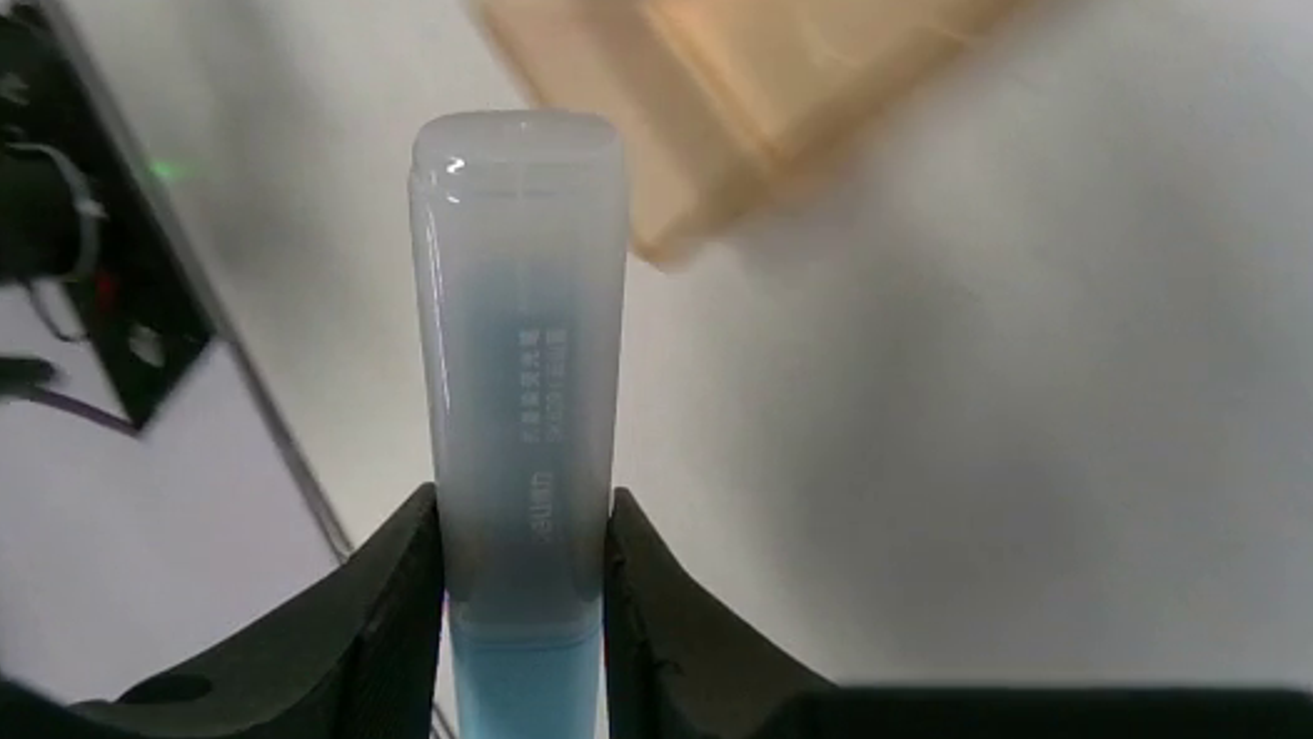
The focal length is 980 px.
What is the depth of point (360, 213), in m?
0.365
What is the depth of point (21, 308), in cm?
56.3
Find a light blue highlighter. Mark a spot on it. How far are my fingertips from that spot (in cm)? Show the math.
Where the fingertips would meet: at (528, 506), depth ≈ 14.9 cm
Light blue highlighter: at (515, 283), depth ≈ 11.0 cm
Ahead = object depth - fingertip depth = 11.0 - 14.9 = -3.9 cm
Right of the fingertips ≈ 0.0 cm
Down from the fingertips ≈ -2.9 cm
Straight-line distance = √(ahead² + right² + down²) = √((-3.9)² + 0.0² + (-2.9)²) = 4.9 cm
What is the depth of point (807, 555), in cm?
28.6
